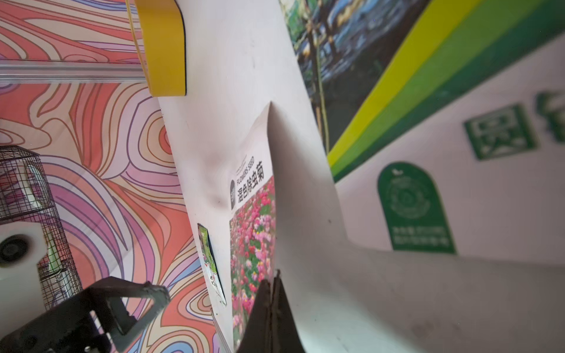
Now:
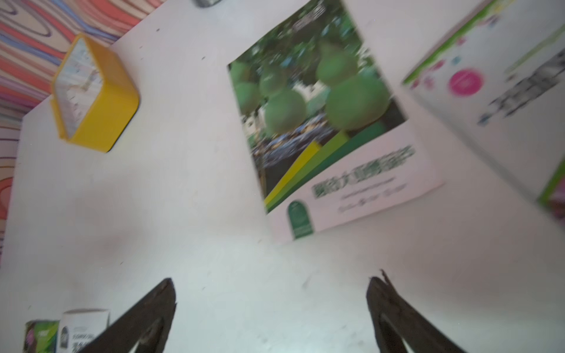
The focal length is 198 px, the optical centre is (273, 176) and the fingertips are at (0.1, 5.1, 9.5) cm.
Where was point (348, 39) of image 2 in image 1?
out of view
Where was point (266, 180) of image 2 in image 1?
[328, 115]
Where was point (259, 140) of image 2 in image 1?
[308, 14]
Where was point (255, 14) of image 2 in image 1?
out of view
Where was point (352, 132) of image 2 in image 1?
out of view
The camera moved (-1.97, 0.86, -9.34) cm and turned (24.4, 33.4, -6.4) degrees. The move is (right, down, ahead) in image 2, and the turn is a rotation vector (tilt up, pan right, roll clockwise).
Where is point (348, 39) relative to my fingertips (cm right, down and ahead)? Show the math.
In image 1: out of view, so can't triangulate
Depth by eye ≈ 16.5 cm
Right of the camera ≈ 6.3 cm
Down from the camera ≈ -10.7 cm
Offset = (right, down, depth) - fingertips = (6.3, -10.7, 16.5) - (0.1, 5.1, 9.5) = (6.2, -15.8, 7.0) cm
Between the fingers? no
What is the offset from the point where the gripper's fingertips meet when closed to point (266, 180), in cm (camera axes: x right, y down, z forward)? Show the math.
In image 1: (328, 115)
Lens distortion: small
Without the rotation = (328, 115) rotated by (-24.4, -33.4, 6.4) degrees = (209, 203)
Disparity in x = 209 - 266 = -57 px
Pixels from centre = 209 - 273 = -64 px
Depth = (focal length × move right - pixels from centre × move ahead) / disparity = (198 × (-1.97) - (-64) × (-9.34)) / (-57) = (-390.06 - 597.76) / (-57) = -987.82 / (-57) = 17.3 cm
Right of the camera = (x - centre x) × depth / focal length = (266 - 273) × 17.3 / 198 = -0.6 cm
Down from the camera = (y - centre y) × depth / focal length = (180 - 176) × 17.3 / 198 = 0.3 cm
Offset = (right, down, depth) - fingertips = (-0.6, 0.3, 17.3) - (0.1, 5.1, 9.5) = (-0.7, -4.8, 7.8) cm
Between the fingers? no
